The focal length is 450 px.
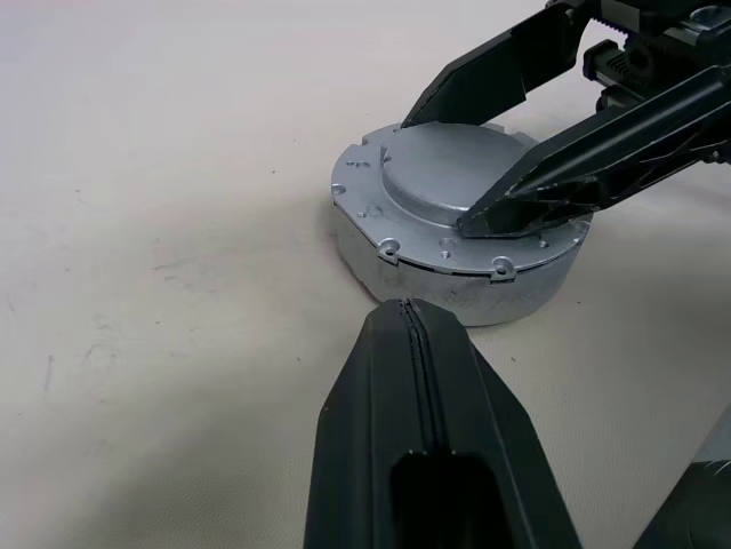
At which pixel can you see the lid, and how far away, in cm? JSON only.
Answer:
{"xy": [440, 170], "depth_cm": 14.4}

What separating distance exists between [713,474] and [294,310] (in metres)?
0.126

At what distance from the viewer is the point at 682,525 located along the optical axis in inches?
4.38

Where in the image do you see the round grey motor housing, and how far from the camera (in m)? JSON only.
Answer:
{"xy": [458, 287], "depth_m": 0.129}

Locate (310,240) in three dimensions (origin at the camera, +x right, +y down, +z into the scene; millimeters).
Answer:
(-20, -13, 167)

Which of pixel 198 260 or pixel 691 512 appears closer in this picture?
pixel 691 512

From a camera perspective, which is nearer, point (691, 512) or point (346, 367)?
point (346, 367)

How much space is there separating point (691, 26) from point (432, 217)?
0.080m

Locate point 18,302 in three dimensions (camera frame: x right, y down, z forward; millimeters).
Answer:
(-111, 9, 143)

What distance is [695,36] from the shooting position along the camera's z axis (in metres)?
0.110

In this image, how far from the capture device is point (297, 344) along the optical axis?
0.138 meters

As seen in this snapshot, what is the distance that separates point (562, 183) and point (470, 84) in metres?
0.070

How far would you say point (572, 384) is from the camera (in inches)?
5.26

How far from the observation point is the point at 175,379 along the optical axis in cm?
12.8

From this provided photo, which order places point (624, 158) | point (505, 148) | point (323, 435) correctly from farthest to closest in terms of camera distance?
1. point (505, 148)
2. point (624, 158)
3. point (323, 435)

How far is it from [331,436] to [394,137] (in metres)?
0.121

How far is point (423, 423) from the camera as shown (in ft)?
0.193

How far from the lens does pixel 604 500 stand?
0.113 m

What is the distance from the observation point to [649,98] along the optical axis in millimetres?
108
